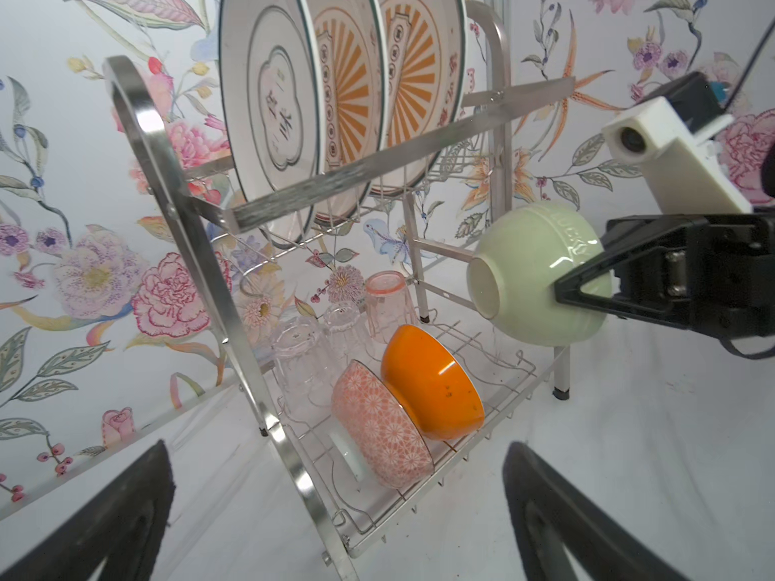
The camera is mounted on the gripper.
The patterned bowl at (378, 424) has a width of 48 mm.
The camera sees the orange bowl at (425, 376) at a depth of 303 mm.
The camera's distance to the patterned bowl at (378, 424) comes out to 275 mm.
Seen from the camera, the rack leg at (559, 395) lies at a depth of 407 mm.
